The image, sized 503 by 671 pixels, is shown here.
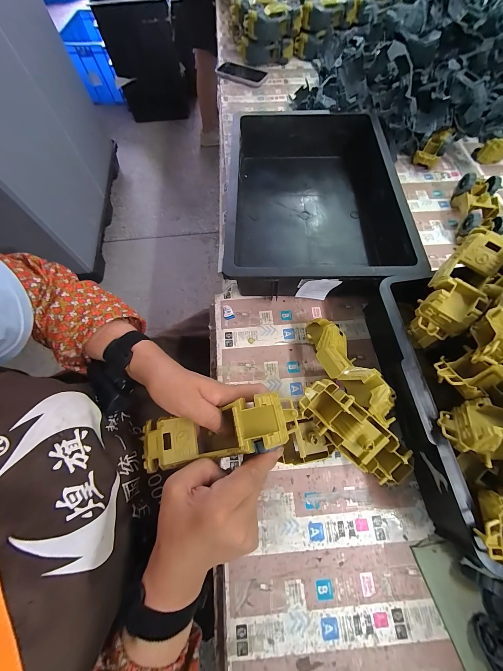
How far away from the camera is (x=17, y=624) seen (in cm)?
16.3

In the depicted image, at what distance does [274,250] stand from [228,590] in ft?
1.742

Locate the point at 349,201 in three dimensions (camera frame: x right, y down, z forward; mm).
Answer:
(221, -302, 555)

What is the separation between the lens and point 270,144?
1.968 ft

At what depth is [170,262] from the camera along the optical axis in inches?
55.70

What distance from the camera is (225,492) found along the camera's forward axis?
0.215 meters

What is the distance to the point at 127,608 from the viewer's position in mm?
213

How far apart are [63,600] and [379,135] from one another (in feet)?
2.593

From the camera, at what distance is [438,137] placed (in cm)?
56.9

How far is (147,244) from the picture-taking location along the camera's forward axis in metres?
1.467

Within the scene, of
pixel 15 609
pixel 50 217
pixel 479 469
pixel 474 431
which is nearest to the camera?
pixel 15 609

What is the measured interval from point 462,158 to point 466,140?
84 mm

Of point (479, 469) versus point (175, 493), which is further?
point (479, 469)

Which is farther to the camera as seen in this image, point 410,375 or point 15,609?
point 410,375

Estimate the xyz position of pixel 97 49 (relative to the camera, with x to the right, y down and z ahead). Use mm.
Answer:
(-1127, -2086, 1808)

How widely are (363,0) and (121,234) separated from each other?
4.688 feet

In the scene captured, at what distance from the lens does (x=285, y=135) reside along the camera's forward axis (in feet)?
1.911

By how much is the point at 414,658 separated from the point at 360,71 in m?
1.025

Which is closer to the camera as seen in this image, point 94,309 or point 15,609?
point 15,609

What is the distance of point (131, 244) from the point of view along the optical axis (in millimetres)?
1475

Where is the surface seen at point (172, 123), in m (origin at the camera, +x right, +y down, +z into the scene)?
(-0.643, -1.717, 2.006)

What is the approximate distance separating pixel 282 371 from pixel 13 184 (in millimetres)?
1316

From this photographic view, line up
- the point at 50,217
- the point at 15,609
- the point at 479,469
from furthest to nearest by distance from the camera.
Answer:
the point at 50,217, the point at 479,469, the point at 15,609
